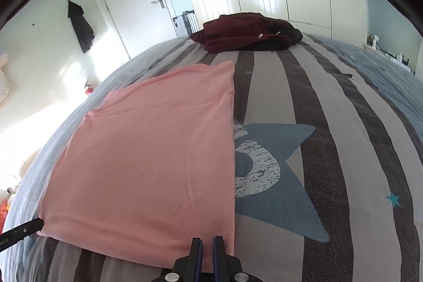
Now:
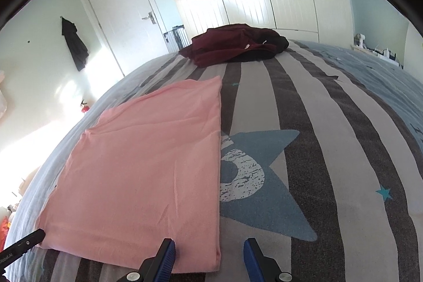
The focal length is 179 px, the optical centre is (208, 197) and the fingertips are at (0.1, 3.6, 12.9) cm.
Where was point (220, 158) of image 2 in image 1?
[234, 148]
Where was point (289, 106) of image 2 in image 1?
[305, 100]
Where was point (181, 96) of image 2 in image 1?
[192, 80]
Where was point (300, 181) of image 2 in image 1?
[316, 179]
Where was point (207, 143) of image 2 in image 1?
[221, 131]
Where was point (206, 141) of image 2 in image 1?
[219, 128]
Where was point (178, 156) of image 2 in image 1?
[190, 143]
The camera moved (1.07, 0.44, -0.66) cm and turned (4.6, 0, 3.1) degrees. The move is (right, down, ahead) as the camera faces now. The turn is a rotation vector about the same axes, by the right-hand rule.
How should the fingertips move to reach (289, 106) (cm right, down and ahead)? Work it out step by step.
In image 1: (305, 100)
Lens distortion: too large to triangulate
Estimated depth ≈ 20.6 cm
Right of the camera ≈ 11.2 cm
Down from the camera ≈ -12.7 cm
From the fingertips = (right, down, depth) - fingertips = (11.2, -12.7, 20.6) - (0.1, 3.6, 12.9) = (11.1, -16.3, 7.7) cm
If I closed now, would that point be between the fingertips? no
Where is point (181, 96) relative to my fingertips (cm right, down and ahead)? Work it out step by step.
In image 1: (192, 80)
Lens distortion: too large to triangulate
Estimated depth ≈ 27.1 cm
Right of the camera ≈ -4.6 cm
Down from the camera ≈ -17.5 cm
From the fingertips = (right, down, depth) - fingertips = (-4.6, -17.5, 27.1) - (0.1, 3.6, 12.9) = (-4.7, -21.1, 14.2) cm
If I closed now, would that point be between the fingertips? no
